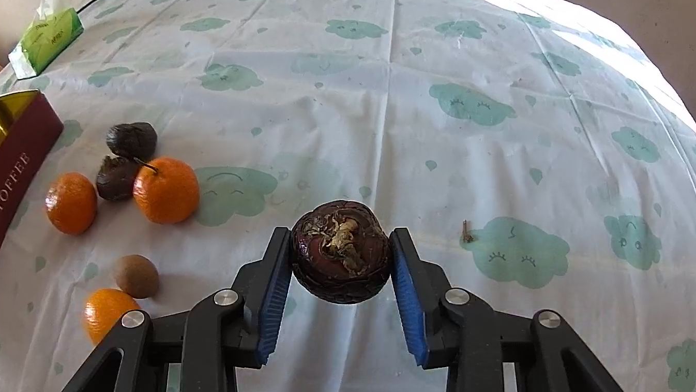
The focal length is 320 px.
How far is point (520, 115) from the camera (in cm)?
22.6
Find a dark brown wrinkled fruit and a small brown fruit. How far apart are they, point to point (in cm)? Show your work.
Dark brown wrinkled fruit: pixel (341, 253), depth ≈ 10.3 cm
Small brown fruit: pixel (134, 272), depth ≈ 12.8 cm
Difference across the image ≈ 10.8 cm
Depth difference = 12.8 - 10.3 = 2.5 cm
Straight-line distance = sqrt(difference across the image^2 + depth difference^2) = sqrt(10.8^2 + 2.5^2) = 11.1 cm
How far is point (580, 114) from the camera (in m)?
0.229
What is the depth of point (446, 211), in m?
0.173
